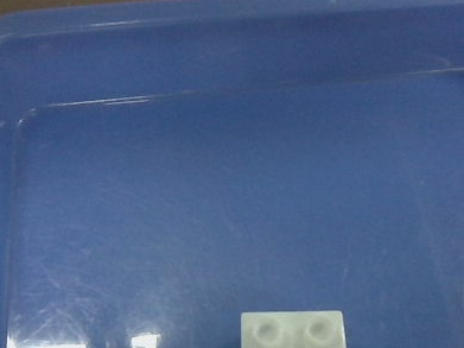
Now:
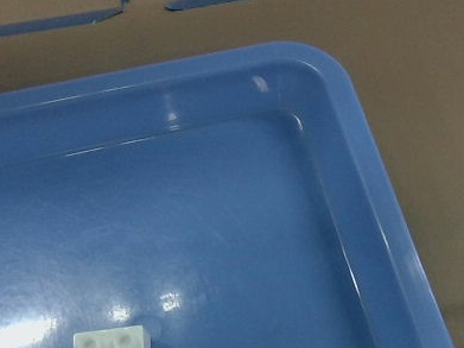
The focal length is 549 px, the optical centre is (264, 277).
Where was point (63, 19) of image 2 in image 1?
out of view
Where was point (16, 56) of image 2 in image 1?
out of view
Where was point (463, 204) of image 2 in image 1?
out of view
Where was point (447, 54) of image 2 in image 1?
out of view
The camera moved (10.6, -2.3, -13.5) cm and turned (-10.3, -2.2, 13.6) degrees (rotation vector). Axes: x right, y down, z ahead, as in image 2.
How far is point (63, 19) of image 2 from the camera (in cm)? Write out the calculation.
Match in image 1: out of view, so can't triangulate
Depth ≈ 39.3 cm
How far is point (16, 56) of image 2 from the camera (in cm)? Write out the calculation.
Match in image 1: out of view, so can't triangulate
Depth ≈ 38.7 cm
